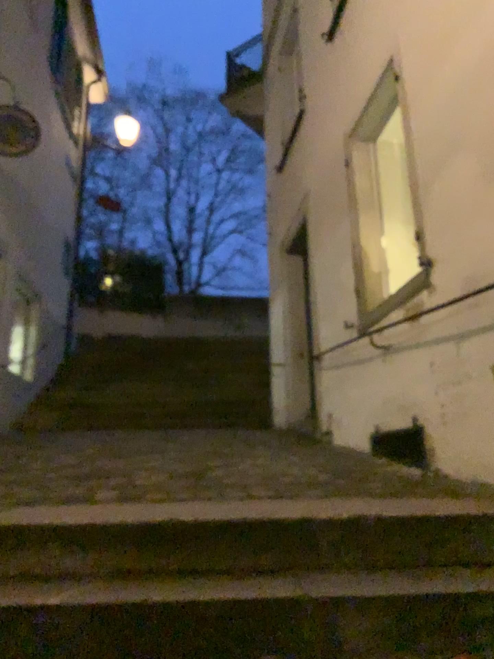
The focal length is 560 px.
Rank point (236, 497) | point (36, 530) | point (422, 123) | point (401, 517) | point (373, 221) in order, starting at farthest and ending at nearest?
point (373, 221) → point (422, 123) → point (236, 497) → point (401, 517) → point (36, 530)

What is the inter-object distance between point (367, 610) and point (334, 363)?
126 inches

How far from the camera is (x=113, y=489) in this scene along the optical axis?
230 centimetres

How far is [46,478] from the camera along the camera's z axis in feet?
8.57

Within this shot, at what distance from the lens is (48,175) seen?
11.4 ft

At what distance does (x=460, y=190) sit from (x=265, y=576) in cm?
202

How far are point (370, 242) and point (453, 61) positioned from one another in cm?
169

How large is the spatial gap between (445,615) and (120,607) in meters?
0.85

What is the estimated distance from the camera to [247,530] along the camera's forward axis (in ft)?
5.75

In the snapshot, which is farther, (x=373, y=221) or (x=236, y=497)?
(x=373, y=221)

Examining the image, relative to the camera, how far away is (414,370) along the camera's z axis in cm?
310

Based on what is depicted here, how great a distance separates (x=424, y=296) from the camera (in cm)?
305

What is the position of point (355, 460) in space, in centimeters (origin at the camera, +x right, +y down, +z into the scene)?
(65, 82, 332)

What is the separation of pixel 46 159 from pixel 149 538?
2.60 meters

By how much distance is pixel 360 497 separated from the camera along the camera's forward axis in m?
2.11

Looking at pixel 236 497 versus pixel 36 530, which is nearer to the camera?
pixel 36 530

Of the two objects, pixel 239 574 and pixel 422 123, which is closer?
pixel 239 574

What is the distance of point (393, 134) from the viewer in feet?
13.7

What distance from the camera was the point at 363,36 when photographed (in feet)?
13.6

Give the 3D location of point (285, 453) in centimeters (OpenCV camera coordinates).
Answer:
(27, 87, 372)

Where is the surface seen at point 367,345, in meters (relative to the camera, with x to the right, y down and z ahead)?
(0.84, 0.15, 3.84)

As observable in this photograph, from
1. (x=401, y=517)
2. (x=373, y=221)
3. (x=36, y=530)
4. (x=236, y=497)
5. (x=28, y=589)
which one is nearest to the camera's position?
(x=28, y=589)

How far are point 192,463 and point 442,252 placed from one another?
178 cm
